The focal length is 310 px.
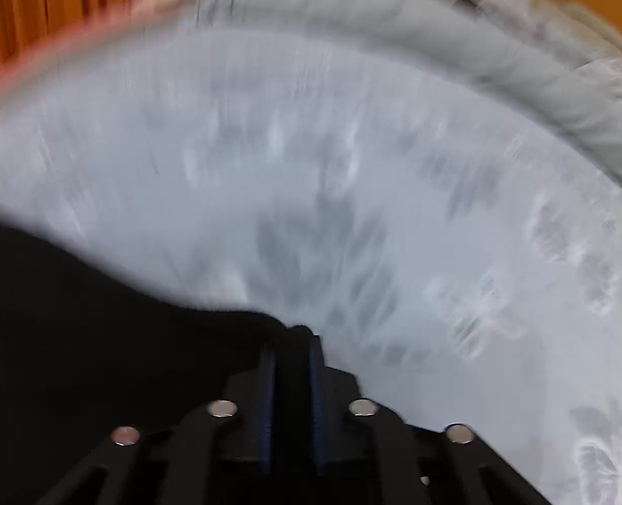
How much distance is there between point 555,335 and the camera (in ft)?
0.525

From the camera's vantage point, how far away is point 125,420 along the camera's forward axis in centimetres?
10.3

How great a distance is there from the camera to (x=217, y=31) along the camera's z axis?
62.2 cm

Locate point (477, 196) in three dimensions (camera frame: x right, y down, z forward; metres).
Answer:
(0.142, -0.049, 0.242)

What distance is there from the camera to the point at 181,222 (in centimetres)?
19.2

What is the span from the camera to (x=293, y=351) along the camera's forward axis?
0.120 meters

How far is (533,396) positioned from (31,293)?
29.7 centimetres

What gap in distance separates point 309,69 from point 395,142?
22.7cm

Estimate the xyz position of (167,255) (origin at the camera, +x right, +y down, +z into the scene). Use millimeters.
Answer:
(-84, 1, 174)

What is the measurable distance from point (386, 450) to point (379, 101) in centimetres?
37.6

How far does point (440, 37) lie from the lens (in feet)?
1.656

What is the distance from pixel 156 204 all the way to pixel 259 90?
216 millimetres

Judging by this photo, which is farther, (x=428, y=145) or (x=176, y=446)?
(x=428, y=145)

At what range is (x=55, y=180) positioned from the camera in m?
0.215

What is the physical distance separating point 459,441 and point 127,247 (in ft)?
0.643

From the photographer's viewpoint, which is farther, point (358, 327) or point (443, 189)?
point (443, 189)

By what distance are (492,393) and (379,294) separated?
0.278 feet

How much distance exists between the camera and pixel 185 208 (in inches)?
7.88

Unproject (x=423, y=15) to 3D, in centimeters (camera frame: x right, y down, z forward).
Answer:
(25.2, -52.1, 51.6)

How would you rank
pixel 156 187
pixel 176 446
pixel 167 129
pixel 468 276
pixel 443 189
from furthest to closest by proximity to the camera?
pixel 167 129, pixel 443 189, pixel 156 187, pixel 468 276, pixel 176 446

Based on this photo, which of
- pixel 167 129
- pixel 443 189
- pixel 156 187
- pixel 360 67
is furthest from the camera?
pixel 360 67

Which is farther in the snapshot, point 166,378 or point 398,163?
point 398,163

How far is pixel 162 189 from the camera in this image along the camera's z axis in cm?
21.2
